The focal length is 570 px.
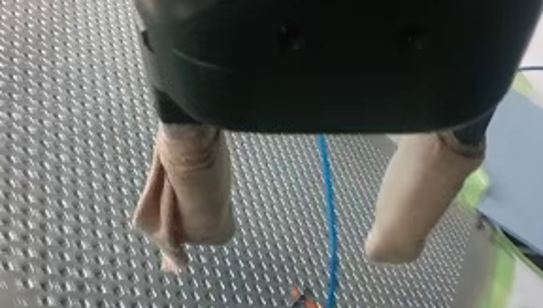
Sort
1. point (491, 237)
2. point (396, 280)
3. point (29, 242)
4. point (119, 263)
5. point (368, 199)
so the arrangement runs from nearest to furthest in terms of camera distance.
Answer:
point (29, 242), point (119, 263), point (396, 280), point (368, 199), point (491, 237)

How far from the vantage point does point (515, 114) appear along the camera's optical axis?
4.025 ft

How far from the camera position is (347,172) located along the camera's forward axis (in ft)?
2.647

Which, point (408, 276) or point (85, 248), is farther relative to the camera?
point (408, 276)

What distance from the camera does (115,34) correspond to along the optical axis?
29.16 inches

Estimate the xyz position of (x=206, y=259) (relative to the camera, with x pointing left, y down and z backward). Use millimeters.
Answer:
(63, 101, -545)

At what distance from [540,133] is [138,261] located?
3.245ft

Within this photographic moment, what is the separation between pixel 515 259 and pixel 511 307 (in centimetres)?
12.7

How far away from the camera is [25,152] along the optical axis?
0.525m

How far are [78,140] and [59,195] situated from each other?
3.13 inches

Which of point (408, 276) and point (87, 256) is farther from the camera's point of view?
point (408, 276)

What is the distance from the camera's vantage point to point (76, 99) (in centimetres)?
61.4

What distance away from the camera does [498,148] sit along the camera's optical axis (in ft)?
3.613

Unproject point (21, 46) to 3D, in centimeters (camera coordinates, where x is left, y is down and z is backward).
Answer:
(26.8, -11.5, -62.7)

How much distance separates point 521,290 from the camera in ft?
2.725

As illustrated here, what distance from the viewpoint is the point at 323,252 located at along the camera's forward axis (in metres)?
0.649

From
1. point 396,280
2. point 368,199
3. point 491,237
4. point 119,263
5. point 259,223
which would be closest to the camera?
point 119,263

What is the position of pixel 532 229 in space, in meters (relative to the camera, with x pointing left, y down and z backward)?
(-0.436, 0.126, -0.950)

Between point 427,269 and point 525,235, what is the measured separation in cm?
28.9

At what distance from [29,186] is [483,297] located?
585 mm

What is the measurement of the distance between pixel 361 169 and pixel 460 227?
7.33 inches

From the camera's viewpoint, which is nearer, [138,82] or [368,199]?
[138,82]

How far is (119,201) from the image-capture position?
1.781 ft
